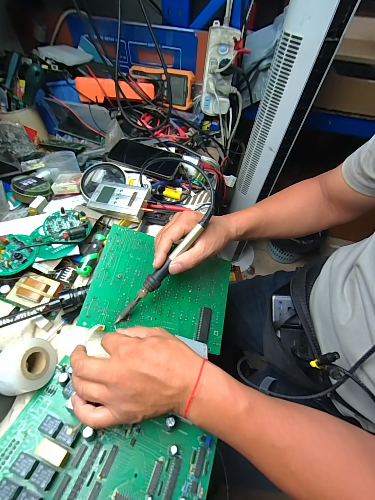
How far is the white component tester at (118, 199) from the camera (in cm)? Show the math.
Endpoints: (87, 202), (143, 214)
True span ≈ 10.9 cm
Apparent span = √((143 - 87)² + (214 - 202)²) = 57 px
Focal length ≈ 230 px
Distance from the camera = focal length · true span / apparent span = 230 · 10.9 / 57 = 44.0 cm
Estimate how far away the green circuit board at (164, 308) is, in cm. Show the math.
Endpoints: (93, 273), (227, 301)
True span ≈ 21.7 cm
Apparent span = √((227 - 93)² + (301 - 273)²) = 137 px
Distance from the camera = focal length · true span / apparent span = 230 · 21.7 / 137 = 36.4 cm
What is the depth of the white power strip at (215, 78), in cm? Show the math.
Endpoints: (225, 26), (211, 116)
True span ≈ 23.4 cm
Apparent span = √((225 - 211)² + (116 - 26)²) = 91 px
Distance from the camera = focal length · true span / apparent span = 230 · 23.4 / 91 = 59.1 cm
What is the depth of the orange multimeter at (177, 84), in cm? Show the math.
Endpoints: (129, 73), (194, 79)
True span ≈ 17.7 cm
Apparent span = √((194 - 129)² + (79 - 73)²) = 65 px
Distance from the camera = focal length · true span / apparent span = 230 · 17.7 / 65 = 62.6 cm
